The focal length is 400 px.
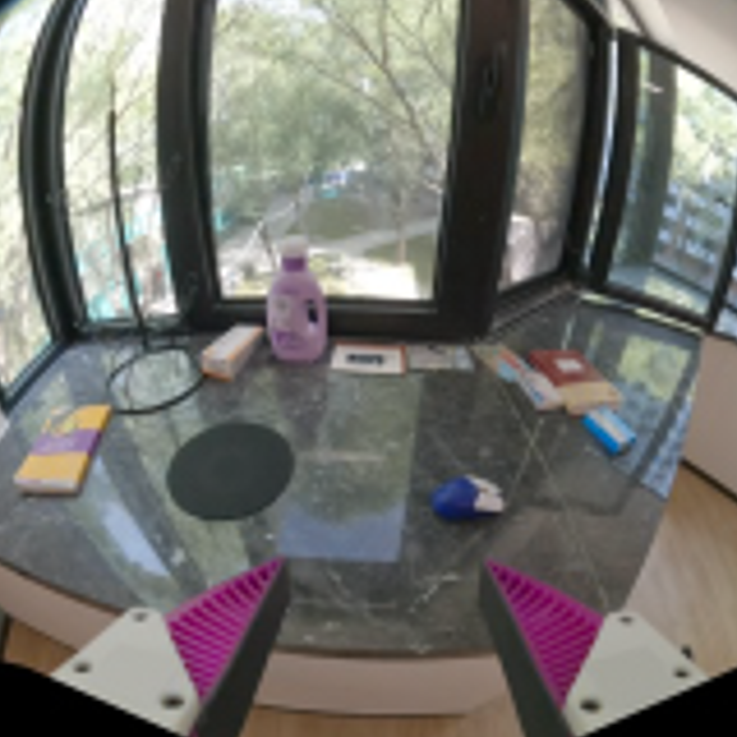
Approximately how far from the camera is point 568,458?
0.656 metres

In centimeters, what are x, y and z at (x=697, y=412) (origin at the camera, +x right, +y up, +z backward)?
(175.5, -16.8, -160.2)

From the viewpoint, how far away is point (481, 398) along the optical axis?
0.800 m

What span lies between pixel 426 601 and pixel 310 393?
1.541 feet

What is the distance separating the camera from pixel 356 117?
2.454 ft

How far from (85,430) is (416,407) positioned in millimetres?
673

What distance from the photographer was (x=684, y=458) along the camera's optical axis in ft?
5.704

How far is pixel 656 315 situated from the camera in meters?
1.295

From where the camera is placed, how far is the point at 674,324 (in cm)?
127.6

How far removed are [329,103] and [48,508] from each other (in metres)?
0.963

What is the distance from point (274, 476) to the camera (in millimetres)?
607

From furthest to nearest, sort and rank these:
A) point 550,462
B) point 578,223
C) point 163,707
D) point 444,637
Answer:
1. point 578,223
2. point 550,462
3. point 444,637
4. point 163,707

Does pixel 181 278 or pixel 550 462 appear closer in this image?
pixel 550 462

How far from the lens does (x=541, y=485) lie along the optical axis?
60.1 centimetres

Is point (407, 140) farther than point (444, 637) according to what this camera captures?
Yes

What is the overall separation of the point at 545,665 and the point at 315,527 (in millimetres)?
498

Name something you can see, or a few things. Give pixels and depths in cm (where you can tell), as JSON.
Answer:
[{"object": "round dark mouse mat", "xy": [232, 467], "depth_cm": 62.0}, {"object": "pink bottle", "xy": [292, 306], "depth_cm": 82.0}, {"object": "glass-topped table", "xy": [352, 527]}, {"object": "box", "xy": [550, 375], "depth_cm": 83.5}]

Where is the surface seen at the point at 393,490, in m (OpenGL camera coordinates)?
(0.038, -0.185, -0.594)
